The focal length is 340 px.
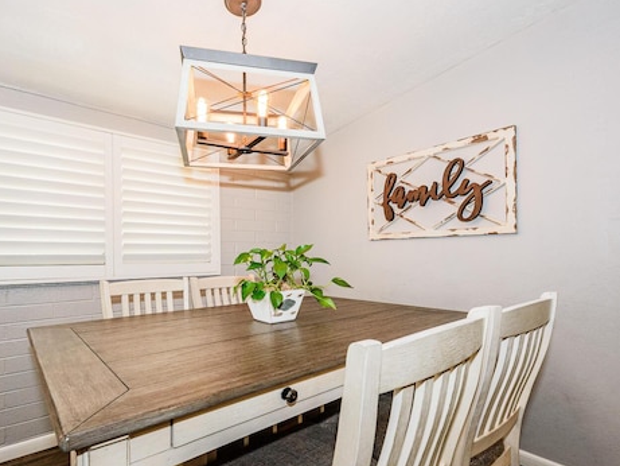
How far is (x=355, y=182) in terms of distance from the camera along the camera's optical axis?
9.07 ft

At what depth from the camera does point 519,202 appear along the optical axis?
1844 millimetres

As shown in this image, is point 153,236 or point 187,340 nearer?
point 187,340

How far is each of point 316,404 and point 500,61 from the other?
2.06m

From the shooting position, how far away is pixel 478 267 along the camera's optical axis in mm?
1989

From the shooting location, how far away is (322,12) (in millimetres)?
1673

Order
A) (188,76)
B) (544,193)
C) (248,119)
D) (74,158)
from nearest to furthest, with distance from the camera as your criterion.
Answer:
(188,76) < (248,119) < (544,193) < (74,158)

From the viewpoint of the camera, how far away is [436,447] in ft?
2.57

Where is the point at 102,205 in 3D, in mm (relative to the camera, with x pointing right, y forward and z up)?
(-1434, 2339, 182)

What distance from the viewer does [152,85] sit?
7.11 feet

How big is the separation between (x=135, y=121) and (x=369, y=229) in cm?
194

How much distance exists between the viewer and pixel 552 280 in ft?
5.65

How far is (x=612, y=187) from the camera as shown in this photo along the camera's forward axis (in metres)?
1.57

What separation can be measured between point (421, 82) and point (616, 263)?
4.97ft

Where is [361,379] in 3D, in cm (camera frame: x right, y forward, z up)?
(8, 53, -24)

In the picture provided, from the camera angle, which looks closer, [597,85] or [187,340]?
[187,340]

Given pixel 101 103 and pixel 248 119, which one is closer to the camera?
pixel 248 119

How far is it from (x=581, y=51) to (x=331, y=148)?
5.67ft

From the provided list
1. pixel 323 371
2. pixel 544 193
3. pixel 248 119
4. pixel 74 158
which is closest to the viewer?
pixel 323 371

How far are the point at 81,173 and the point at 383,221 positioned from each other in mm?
2106

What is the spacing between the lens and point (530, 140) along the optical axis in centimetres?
182

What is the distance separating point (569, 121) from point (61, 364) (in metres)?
2.31

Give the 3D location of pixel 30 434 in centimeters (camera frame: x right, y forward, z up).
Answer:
(-170, 197, -122)
